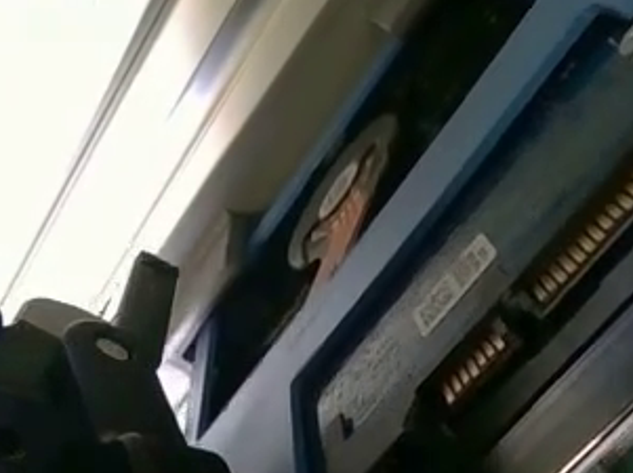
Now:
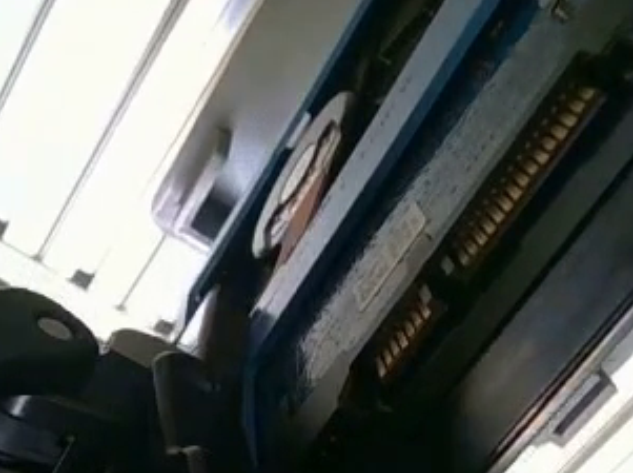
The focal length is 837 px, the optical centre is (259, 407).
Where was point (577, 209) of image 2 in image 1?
moved
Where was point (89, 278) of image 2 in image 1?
hidden
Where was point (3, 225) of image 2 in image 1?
out of view
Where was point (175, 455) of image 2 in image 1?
on the gripper
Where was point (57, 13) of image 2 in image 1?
out of view
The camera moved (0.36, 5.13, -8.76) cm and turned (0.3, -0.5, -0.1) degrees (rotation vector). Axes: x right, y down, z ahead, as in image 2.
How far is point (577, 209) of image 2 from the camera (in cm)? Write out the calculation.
Same point in image 1: it moved, so can't triangulate
Estimated depth ≈ 9.8 cm
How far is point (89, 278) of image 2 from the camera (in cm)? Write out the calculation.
Same point in image 1: hidden, so can't triangulate
Estimated depth ≈ 36.1 cm
